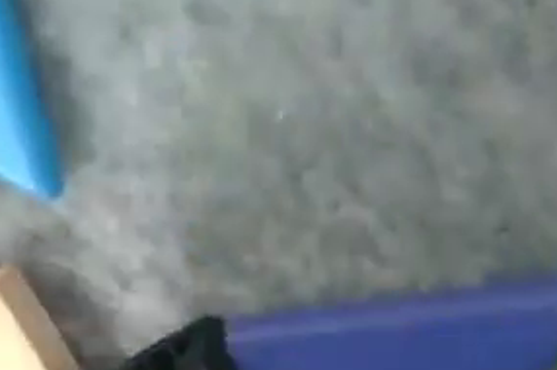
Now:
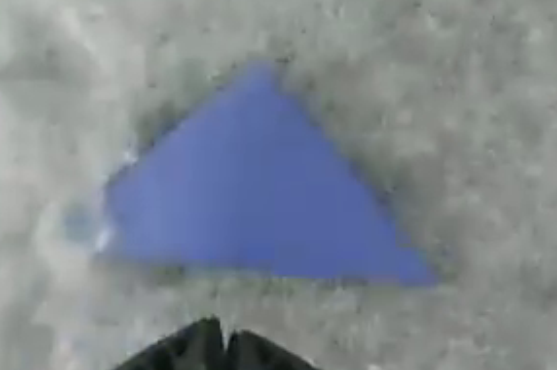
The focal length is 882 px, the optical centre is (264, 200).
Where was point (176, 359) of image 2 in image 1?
on the gripper
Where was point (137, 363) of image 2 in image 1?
on the gripper
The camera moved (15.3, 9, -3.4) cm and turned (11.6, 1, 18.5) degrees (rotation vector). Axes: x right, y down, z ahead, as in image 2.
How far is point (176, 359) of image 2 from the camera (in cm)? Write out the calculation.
Match in image 1: it moves with the camera, so can't triangulate
Estimated depth: about 11.8 cm
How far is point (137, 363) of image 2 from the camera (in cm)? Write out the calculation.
Match in image 1: it moves with the camera, so can't triangulate
Estimated depth: about 11.5 cm
